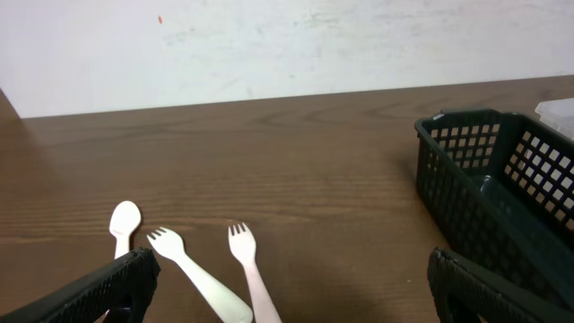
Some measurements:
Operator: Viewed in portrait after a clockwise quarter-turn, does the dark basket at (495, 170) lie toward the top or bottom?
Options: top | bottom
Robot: bottom
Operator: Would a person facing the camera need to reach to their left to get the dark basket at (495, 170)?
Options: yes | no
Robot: yes
